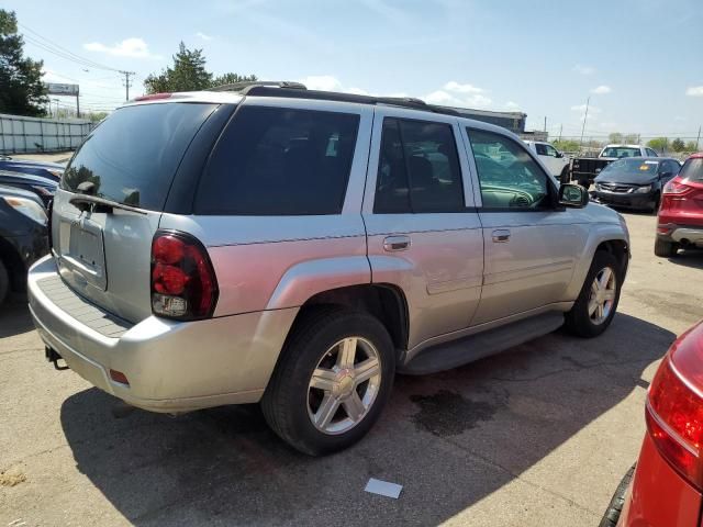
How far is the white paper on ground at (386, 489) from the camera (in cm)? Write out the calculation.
Edges: (365, 484), (401, 492)
Actual size ≈ 18.3 cm
Size in pixels = √((401 − 365)² + (492 − 484)²) = 37 px
Focal length ≈ 540 px
Depth = focal length × actual size / size in pixels = 540 × 18.3 / 37 = 267.1 cm
